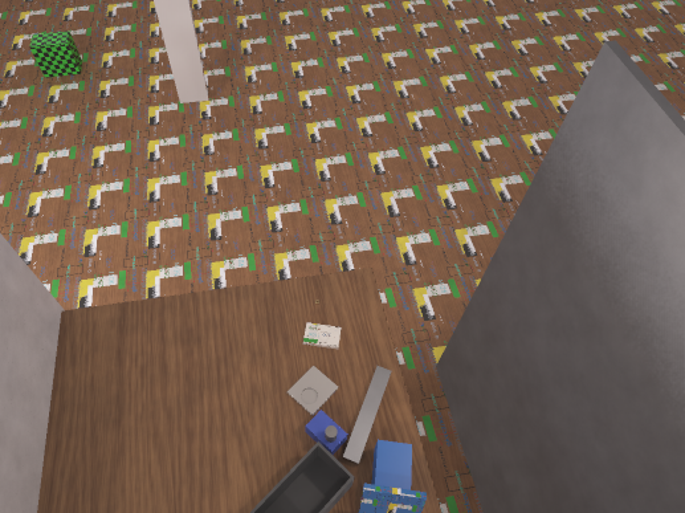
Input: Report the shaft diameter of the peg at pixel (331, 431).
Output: Approx. 1 inch.
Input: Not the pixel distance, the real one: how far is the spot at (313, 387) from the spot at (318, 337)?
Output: Approx. 5 inches.
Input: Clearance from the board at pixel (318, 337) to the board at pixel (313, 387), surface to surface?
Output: Approx. 2 inches.
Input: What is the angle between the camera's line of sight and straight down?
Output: Approx. 36 degrees.
